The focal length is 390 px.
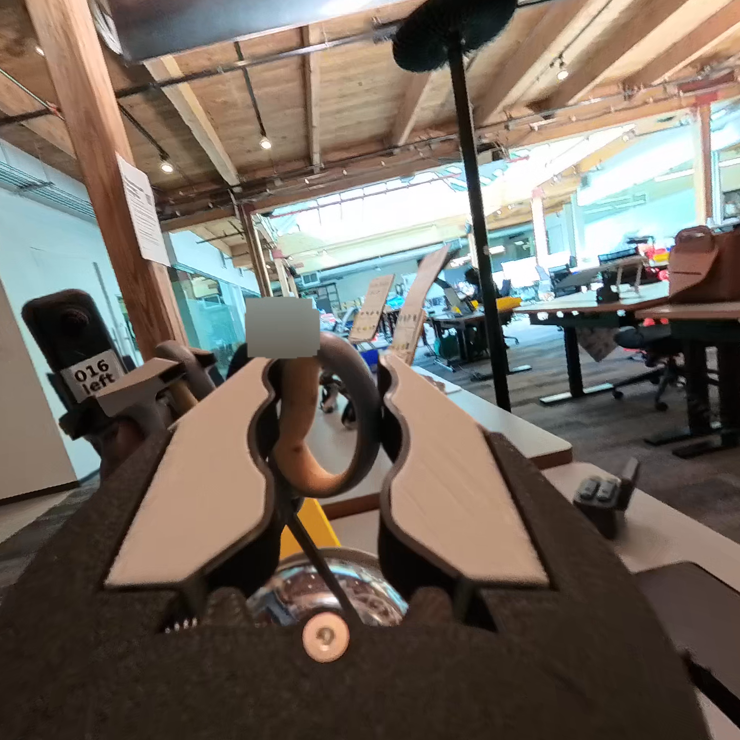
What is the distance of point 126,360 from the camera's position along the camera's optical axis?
4.288m

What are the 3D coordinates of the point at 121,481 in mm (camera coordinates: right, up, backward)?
(-51, -23, -75)

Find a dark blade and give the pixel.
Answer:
(315, 555)

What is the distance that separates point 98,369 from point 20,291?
448.9 centimetres

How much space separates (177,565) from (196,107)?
489.7 centimetres

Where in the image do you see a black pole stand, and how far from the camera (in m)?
(481, 251), 1.539 m

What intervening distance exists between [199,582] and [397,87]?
19.273 feet

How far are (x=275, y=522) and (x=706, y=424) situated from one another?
2.823 meters

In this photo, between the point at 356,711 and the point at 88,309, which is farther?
the point at 88,309

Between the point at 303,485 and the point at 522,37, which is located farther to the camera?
the point at 522,37

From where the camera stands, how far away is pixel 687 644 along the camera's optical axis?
1.217 feet

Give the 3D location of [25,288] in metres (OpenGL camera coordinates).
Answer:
(-3.304, 0.763, -3.503)

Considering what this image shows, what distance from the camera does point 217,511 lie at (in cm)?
7.1

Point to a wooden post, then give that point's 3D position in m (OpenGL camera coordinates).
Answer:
(87,150), at (-1.202, 0.919, -1.610)

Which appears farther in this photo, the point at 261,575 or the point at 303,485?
the point at 303,485

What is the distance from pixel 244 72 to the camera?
3.779 m

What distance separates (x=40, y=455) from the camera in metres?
3.409

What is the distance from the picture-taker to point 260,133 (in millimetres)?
5029

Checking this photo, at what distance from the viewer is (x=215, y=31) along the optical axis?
72.61 inches

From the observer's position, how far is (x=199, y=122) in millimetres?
3913
